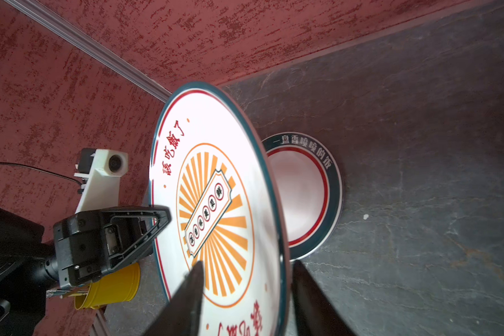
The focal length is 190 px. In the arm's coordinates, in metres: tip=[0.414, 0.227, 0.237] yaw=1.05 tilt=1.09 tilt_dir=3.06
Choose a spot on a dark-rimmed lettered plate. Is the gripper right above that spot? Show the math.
Dark-rimmed lettered plate: at (306, 199)
Spot straight below the gripper: (261, 272)
Error right in the image ~ -0.040 m (measured parallel to the ground, though from here the point appears right of the landing spot)
Error up in the image ~ 0.092 m
Image right, in the arm's axes = (cos(yaw), sin(yaw)) = (cos(1.05), sin(1.05)) = (0.498, 0.867)
Image up, in the arm's axes = (-sin(yaw), cos(yaw)) = (-0.867, 0.498)
Move = error right * image right + error up * image up = -0.040 * (0.498, 0.867) + 0.092 * (-0.867, 0.498) = (-0.100, 0.011) m
Target = tip + move = (0.414, 0.227) + (-0.100, 0.011) = (0.314, 0.238) m
Length of the move = sqrt((-0.100)**2 + 0.011**2) = 0.101 m
Lined up (within 0.02 m)? 0.101 >= 0.02, so no
